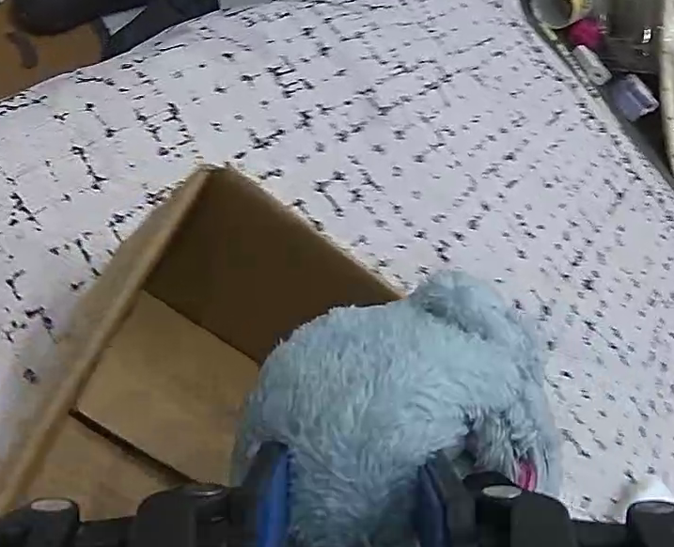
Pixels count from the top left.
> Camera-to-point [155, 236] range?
Point [155, 236] sits about 21.9 cm away.
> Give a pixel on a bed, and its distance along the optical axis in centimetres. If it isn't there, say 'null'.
[456, 118], 51.8 cm
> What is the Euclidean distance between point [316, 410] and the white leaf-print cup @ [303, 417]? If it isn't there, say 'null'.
null
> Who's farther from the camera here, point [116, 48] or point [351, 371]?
That's point [116, 48].
